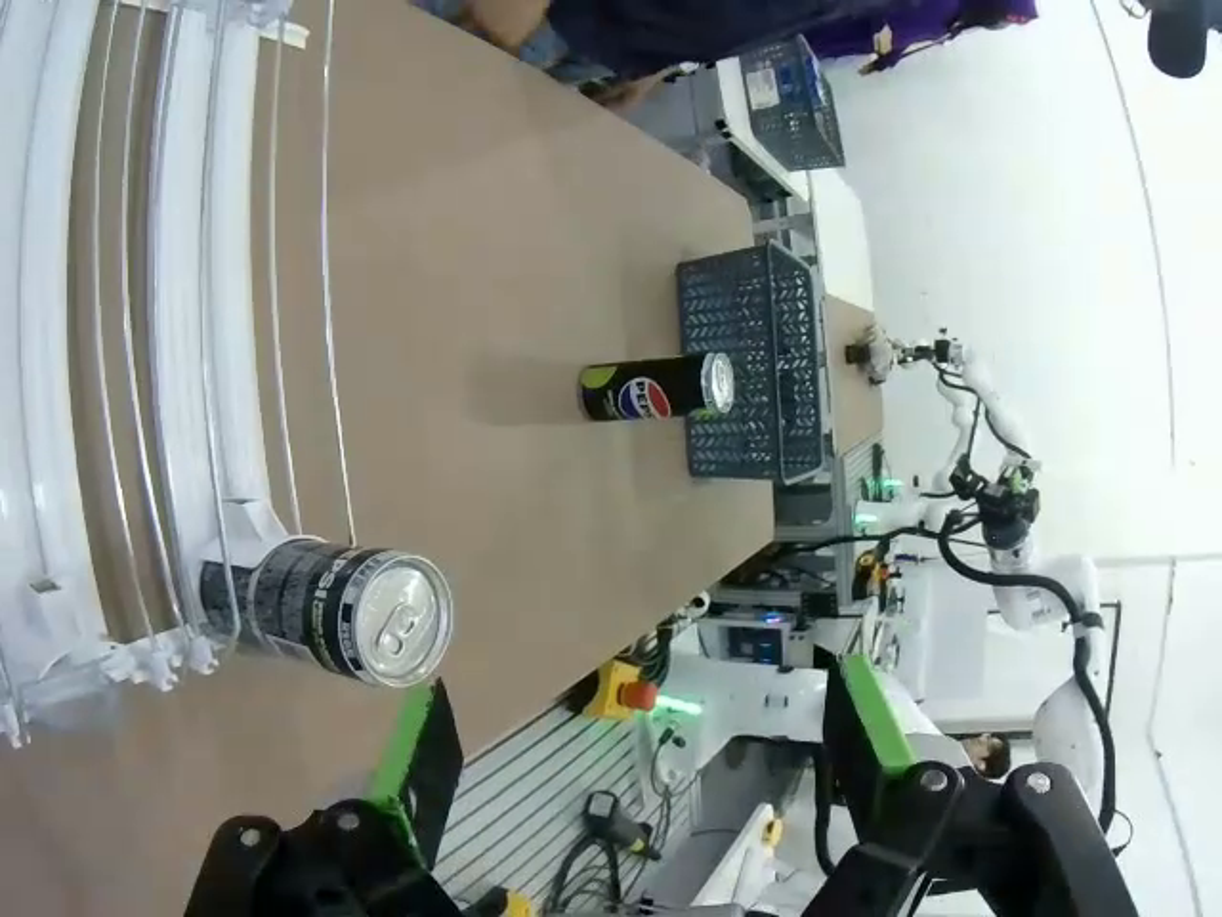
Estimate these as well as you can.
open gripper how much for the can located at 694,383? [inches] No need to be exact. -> 2 in
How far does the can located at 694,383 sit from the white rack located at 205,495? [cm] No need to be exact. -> 40 cm
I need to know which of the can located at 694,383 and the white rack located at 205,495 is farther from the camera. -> the can
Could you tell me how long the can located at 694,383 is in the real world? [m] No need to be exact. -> 0.15 m
